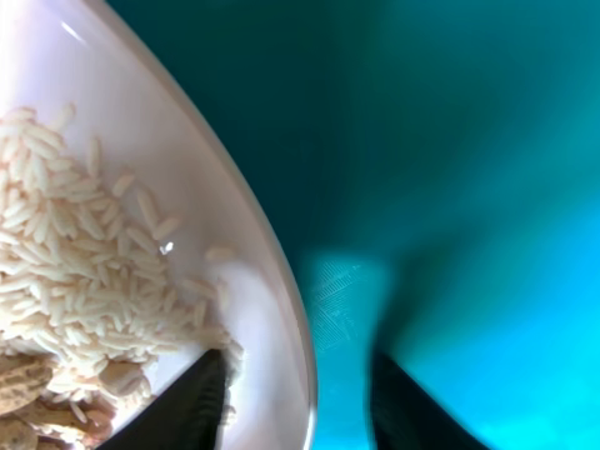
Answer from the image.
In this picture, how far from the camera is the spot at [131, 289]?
about 3.2 in
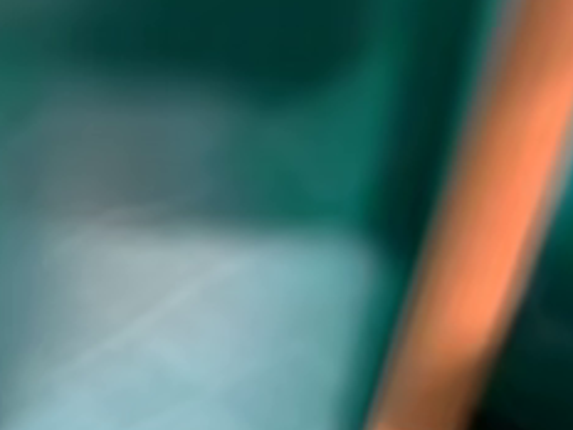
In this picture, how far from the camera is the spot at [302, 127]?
about 2.9 in
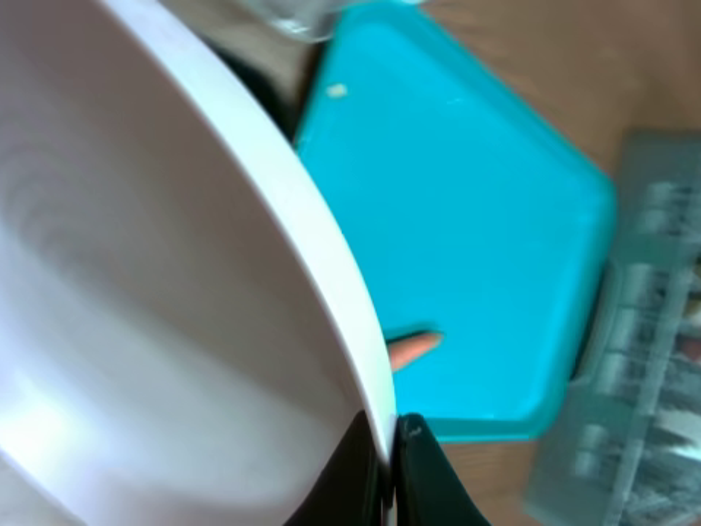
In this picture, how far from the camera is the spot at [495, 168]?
about 16.2 in
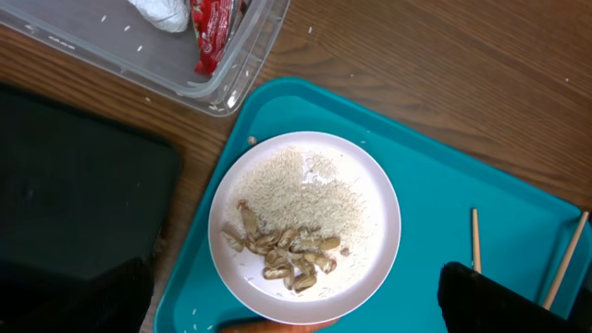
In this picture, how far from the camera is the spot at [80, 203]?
about 11.1 in
